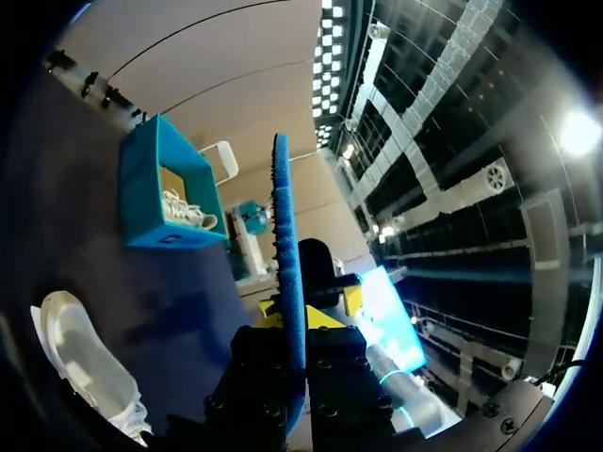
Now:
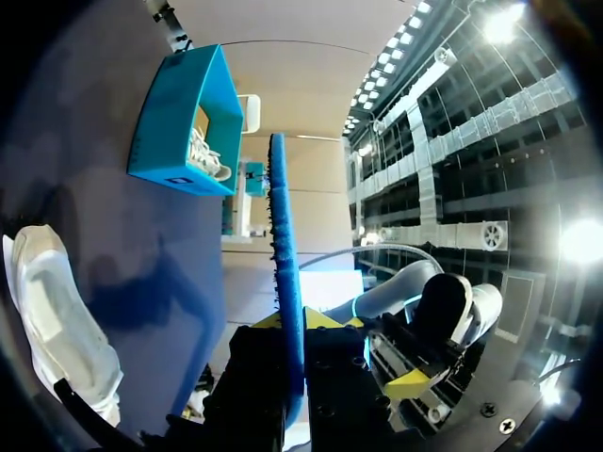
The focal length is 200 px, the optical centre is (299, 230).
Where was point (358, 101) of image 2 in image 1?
[322, 109]
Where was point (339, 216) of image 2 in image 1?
[346, 223]
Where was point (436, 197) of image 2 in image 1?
[430, 166]
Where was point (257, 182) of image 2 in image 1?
[255, 219]
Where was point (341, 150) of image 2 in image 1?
[323, 161]
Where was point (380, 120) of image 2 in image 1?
[349, 118]
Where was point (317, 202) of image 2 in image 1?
[319, 219]
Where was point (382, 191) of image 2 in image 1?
[380, 183]
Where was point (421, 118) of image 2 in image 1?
[385, 99]
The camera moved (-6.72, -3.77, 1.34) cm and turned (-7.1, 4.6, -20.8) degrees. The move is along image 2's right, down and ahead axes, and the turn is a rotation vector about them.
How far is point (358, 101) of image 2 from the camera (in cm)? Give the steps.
Same point in image 1: (322, 109)
Lens distortion: too large to triangulate
Estimated depth ≈ 530.6 cm
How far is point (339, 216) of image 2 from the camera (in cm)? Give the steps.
Same point in image 1: (346, 223)
Lens distortion: small
With the camera's turn undone = (346, 223) rotated by (7.1, -4.6, 20.8) degrees = (334, 213)
Parallax in x = 334 − 339 = -5 px, too small to triangulate
Estimated depth ≈ 242.6 cm
